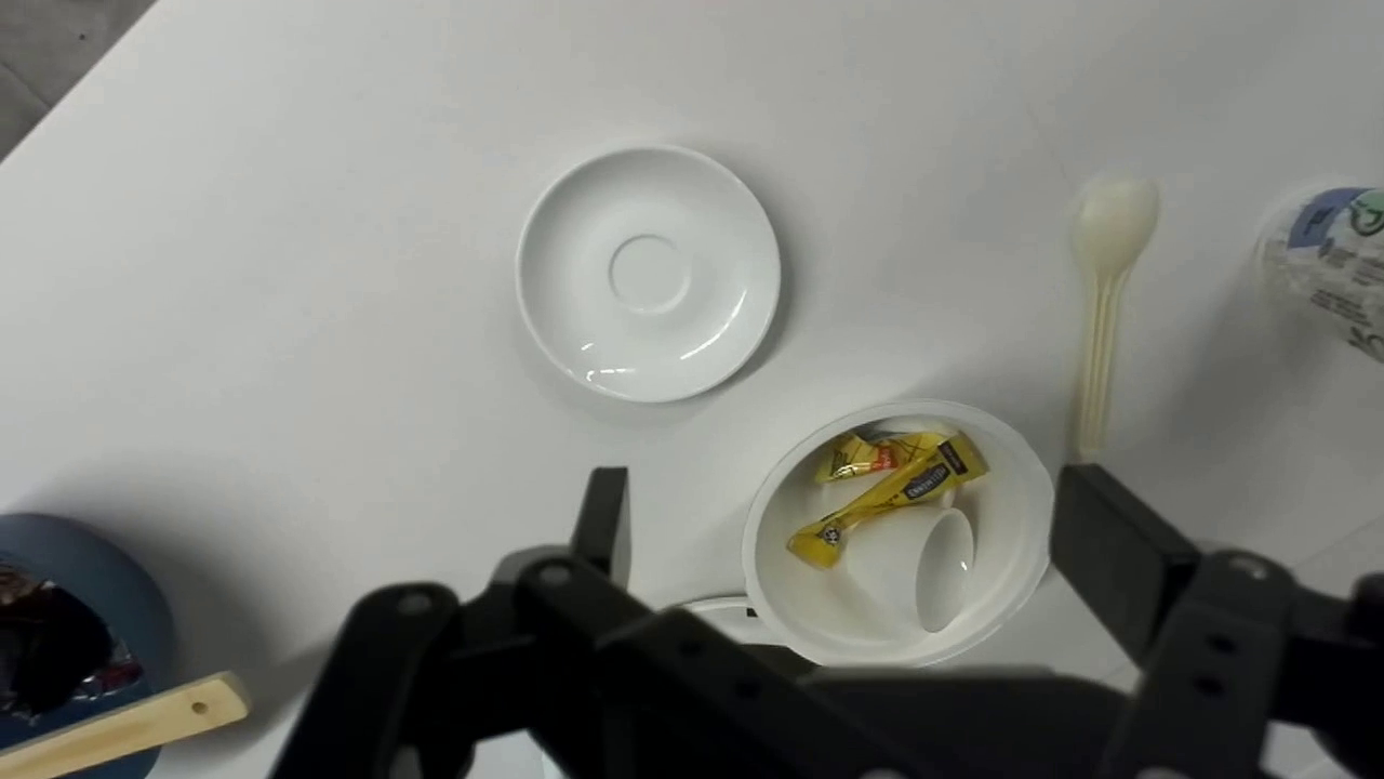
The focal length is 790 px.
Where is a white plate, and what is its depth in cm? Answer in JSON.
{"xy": [646, 245], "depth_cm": 36.9}
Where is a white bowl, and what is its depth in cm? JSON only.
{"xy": [814, 609], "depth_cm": 42.2}
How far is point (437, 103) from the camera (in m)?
0.342
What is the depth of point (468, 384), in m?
0.396
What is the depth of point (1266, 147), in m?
0.369
